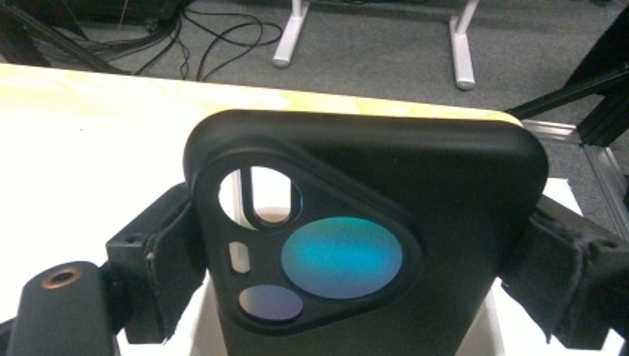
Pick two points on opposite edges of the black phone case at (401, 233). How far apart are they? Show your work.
Real size ≈ 7.5 cm
Opposite edges: (202, 233), (521, 233)
Apparent size = 521 - 202 = 319 px
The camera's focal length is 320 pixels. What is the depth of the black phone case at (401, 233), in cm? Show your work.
Depth = focal length · real size / apparent size = 320 · 7.5 / 319 = 7.5 cm
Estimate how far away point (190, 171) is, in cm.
7.1
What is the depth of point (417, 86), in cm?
131.8
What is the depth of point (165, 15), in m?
1.406
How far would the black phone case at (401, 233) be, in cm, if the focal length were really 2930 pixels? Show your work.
Depth = focal length · real size / apparent size = 2930 · 7.5 / 319 = 68.9 cm
